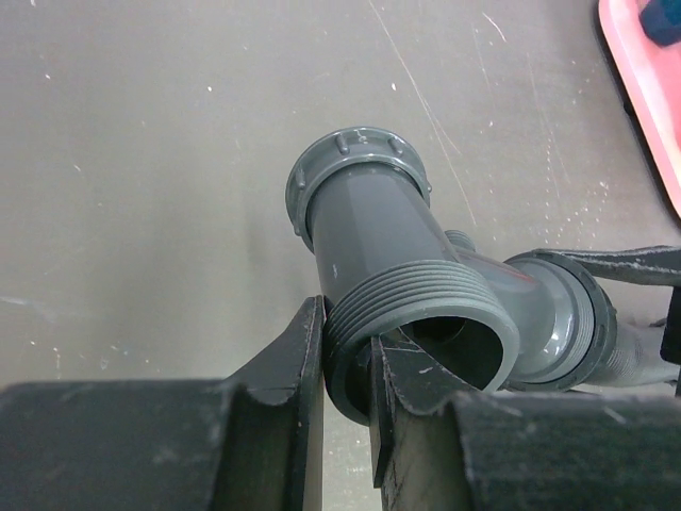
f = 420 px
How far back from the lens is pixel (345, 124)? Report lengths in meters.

0.359 meters.

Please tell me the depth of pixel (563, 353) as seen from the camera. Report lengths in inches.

6.9 inches.

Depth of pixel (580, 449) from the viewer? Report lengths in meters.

0.030 meters.

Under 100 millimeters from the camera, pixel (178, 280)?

No.

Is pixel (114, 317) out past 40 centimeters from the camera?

No.

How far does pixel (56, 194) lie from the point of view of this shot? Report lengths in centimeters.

26.2 centimeters.

